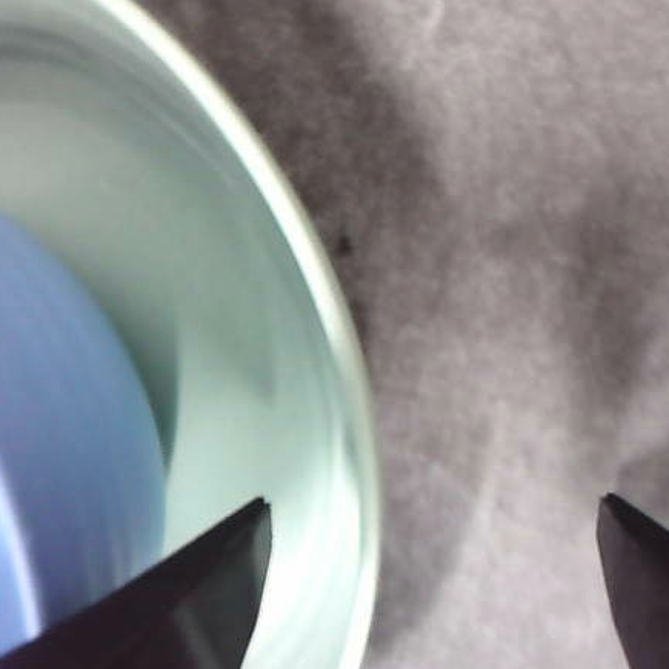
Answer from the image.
How far from the tips of my gripper is the green plate @ (259, 316)? (in centimeters) Tell me briefly.

Around 5.7 cm, I'd say.

In the gripper frame, what is the left/right and up/down move toward the blue bowl @ (20, 449)? (in centimeters) Tell me briefly.

Just 5.5 cm to the left and 2.8 cm up.

